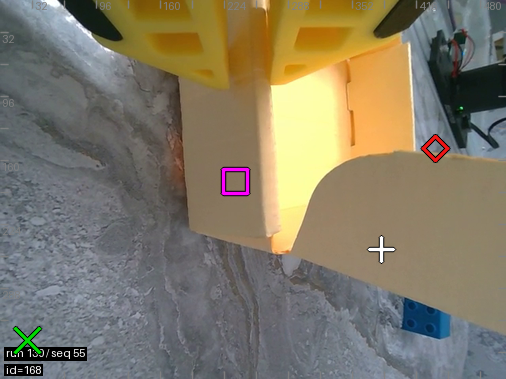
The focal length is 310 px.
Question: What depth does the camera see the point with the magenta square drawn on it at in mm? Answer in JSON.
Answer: {"answer_mm": 95}

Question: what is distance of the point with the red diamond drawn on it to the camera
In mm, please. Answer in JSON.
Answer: {"answer_mm": 400}

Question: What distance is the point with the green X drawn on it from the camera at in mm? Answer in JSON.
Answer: {"answer_mm": 84}

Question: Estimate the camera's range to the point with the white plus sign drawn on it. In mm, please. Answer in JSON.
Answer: {"answer_mm": 77}

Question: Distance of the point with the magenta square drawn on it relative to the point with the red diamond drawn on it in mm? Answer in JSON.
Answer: {"answer_mm": 394}

